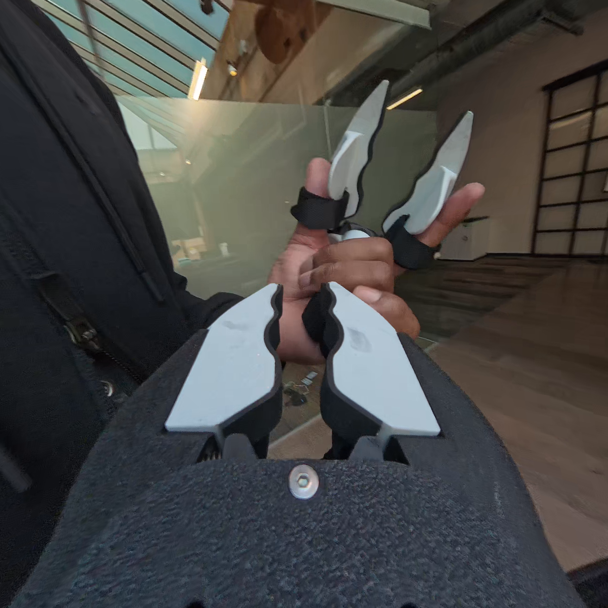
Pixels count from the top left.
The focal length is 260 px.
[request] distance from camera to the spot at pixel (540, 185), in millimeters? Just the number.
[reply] 4014
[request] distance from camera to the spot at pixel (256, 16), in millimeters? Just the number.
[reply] 2459
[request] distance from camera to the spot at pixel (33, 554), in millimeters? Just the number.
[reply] 132
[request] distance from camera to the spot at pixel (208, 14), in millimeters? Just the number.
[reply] 2091
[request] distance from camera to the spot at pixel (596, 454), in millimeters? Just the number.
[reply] 1219
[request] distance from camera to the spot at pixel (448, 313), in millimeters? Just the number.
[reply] 2916
